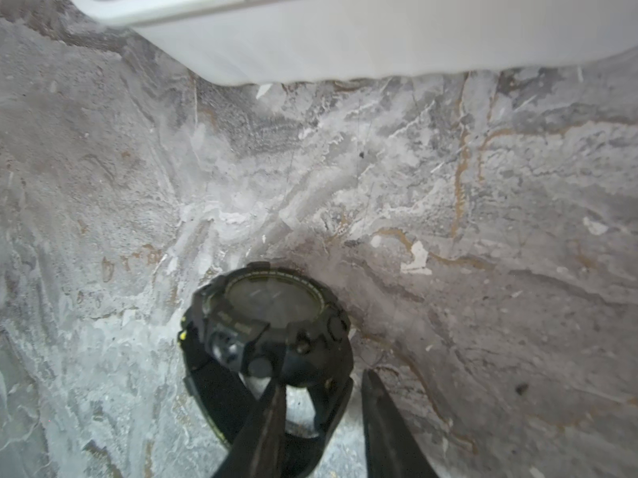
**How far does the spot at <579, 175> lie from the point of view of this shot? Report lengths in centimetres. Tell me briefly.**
The distance from the camera to the spot at <579, 175> is 9.5 cm.

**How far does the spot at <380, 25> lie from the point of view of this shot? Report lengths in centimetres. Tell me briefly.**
The distance from the camera to the spot at <380, 25> is 8.6 cm.

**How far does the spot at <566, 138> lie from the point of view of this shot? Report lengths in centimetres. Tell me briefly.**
The distance from the camera to the spot at <566, 138> is 9.7 cm.

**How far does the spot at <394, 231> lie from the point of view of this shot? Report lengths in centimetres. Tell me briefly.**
The distance from the camera to the spot at <394, 231> is 11.9 cm.

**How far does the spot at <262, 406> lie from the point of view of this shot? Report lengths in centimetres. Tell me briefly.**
The distance from the camera to the spot at <262, 406> is 7.8 cm.

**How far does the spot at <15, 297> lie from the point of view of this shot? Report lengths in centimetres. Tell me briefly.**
The distance from the camera to the spot at <15, 297> is 23.6 cm.

